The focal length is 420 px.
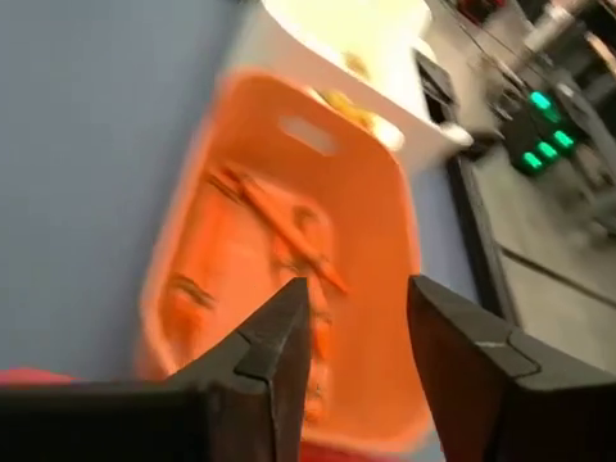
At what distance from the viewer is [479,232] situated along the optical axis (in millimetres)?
332

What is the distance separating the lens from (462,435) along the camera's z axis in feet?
0.240

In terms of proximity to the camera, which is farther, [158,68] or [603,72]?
[603,72]

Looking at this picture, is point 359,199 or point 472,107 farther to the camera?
point 472,107

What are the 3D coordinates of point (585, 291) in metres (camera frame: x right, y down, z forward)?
(1.695, 0.372, 2.485)

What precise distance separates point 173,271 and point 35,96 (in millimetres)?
107

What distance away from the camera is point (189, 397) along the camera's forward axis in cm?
3.5

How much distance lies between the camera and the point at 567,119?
9.142 feet

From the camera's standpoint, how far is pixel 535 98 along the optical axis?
3.064 m

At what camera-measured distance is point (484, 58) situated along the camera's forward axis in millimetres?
3872

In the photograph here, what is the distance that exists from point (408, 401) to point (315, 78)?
5.80 inches

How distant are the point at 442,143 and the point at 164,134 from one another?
151 millimetres

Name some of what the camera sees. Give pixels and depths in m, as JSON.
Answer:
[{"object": "orange bin", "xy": [290, 257], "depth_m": 0.217}]

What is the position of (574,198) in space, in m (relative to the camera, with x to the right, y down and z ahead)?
(2.075, -0.255, 3.180)

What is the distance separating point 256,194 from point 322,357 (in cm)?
9.1

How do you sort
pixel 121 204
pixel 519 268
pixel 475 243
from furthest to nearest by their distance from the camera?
pixel 519 268
pixel 475 243
pixel 121 204

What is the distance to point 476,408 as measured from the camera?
0.223 feet

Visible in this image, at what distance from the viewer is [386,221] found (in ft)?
0.691
